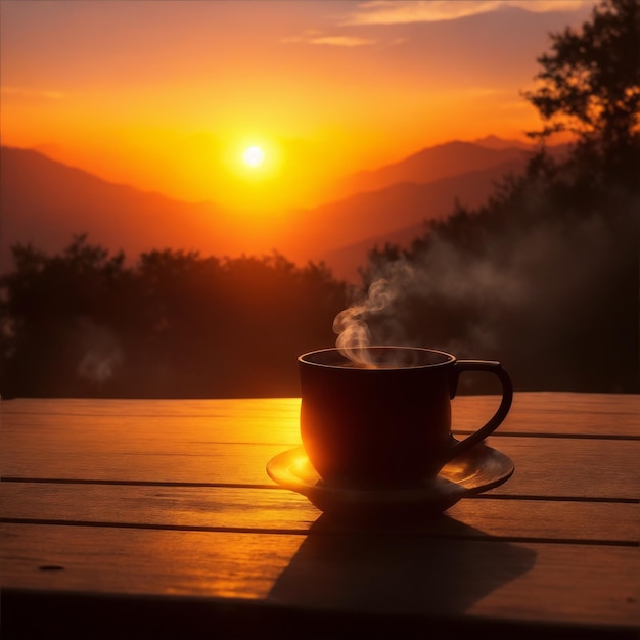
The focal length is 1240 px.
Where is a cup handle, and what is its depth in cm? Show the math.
Pixel: (498, 413)
Edge pixels: (472, 446), (490, 360)
Size in the image = sqrt((490 - 472)**2 + (446 - 360)**2) = 88 px
Real size ~ 5.1 cm
Depth = focal length * real size / size in the image = 1240 * 5.1 / 88 = 71.9 cm
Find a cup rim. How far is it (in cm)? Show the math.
Pixel: (377, 347)
Edge pixels: (298, 359), (455, 357)
Size in the image = sqrt((455 - 298)**2 + (359 - 357)**2) = 157 px
Real size ~ 9.4 cm
Depth = focal length * real size / size in the image = 1240 * 9.4 / 157 = 74.2 cm
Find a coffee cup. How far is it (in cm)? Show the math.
Pixel: (385, 414)
Edge pixels: (300, 424), (510, 398)
Size in the image = sqrt((510 - 300)**2 + (424 - 398)**2) = 212 px
Real size ~ 12.2 cm
Depth = focal length * real size / size in the image = 1240 * 12.2 / 212 = 71.4 cm
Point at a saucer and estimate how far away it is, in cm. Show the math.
Pixel: (396, 501)
Edge pixels: (271, 478), (510, 476)
Size in the image = sqrt((510 - 271)**2 + (478 - 476)**2) = 239 px
Real size ~ 13.6 cm
Depth = focal length * real size / size in the image = 1240 * 13.6 / 239 = 70.6 cm
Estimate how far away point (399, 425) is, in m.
0.704
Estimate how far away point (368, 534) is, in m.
0.692
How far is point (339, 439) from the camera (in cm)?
71.1
